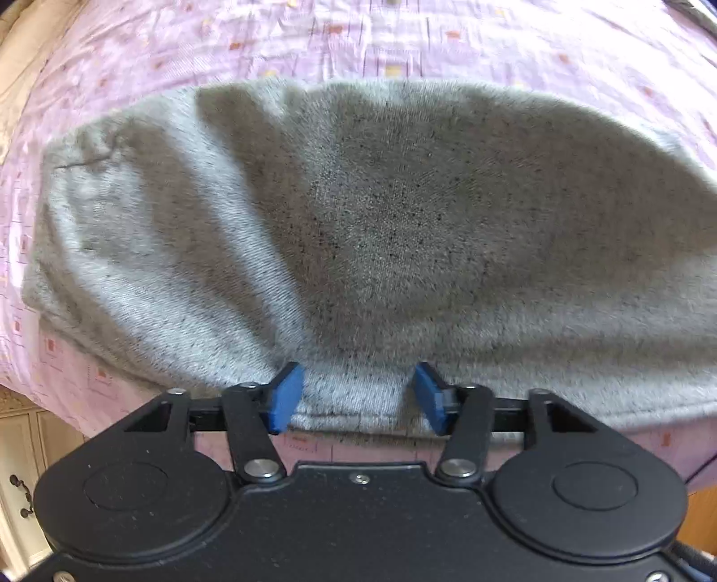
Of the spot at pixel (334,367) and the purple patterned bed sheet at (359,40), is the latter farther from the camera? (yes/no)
yes
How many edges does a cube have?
12 edges
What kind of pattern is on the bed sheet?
It has small scattered squares on a pinkish-purple background.
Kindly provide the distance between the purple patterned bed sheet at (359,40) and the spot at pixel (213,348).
0.198m
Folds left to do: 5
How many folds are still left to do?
5 folds
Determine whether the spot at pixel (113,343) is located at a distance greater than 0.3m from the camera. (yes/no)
no
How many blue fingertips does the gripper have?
The gripper has two blue fingertips.
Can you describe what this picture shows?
A black gripper with blue fingertips is over a grey cloth spread out on a pinkish-purple patterned bed sheet.
